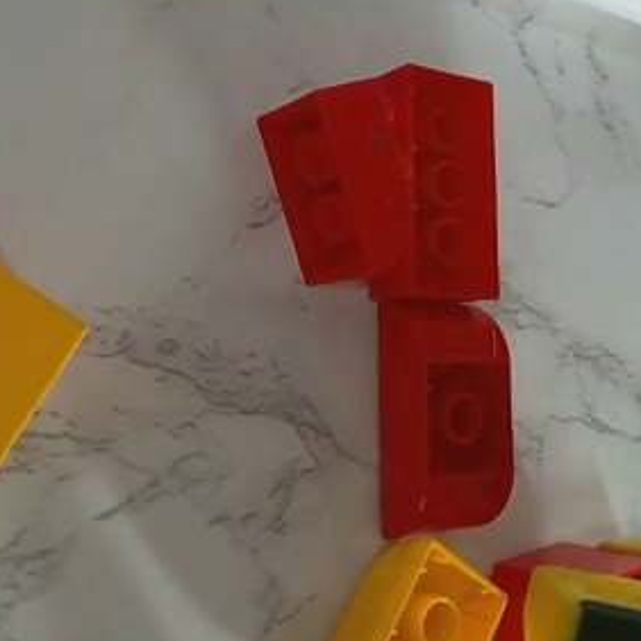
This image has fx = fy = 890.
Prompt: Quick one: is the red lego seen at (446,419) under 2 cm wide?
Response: no

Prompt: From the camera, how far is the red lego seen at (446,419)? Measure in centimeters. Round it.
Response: 24 cm

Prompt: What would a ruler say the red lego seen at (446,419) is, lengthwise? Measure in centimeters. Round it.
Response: 6 cm

